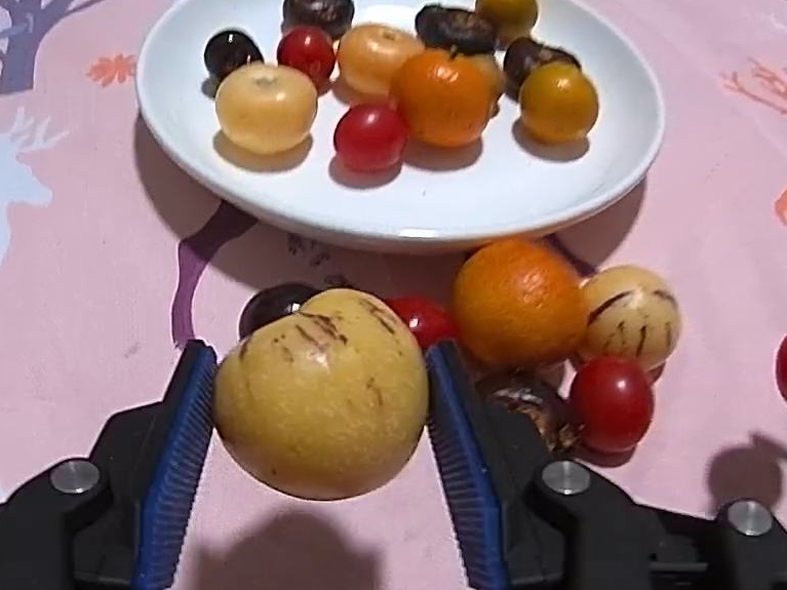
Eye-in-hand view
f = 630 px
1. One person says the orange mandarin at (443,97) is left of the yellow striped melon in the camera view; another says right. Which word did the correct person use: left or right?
Right
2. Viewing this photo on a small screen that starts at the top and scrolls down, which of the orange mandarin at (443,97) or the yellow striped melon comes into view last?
The yellow striped melon
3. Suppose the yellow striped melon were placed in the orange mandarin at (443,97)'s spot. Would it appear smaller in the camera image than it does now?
Yes
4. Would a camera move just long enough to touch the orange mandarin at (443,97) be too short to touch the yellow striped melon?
No
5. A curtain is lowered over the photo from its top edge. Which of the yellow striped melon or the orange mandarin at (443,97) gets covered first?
The orange mandarin
